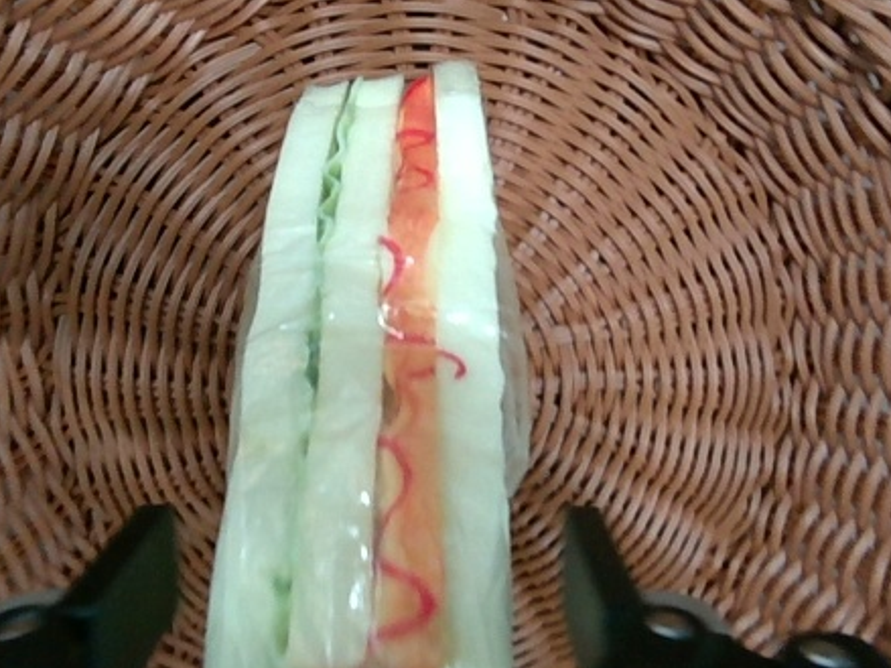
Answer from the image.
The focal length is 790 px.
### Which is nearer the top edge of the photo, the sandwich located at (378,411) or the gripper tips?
The sandwich located at (378,411)

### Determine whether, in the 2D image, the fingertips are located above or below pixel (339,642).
Above

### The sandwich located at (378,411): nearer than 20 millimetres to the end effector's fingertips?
No

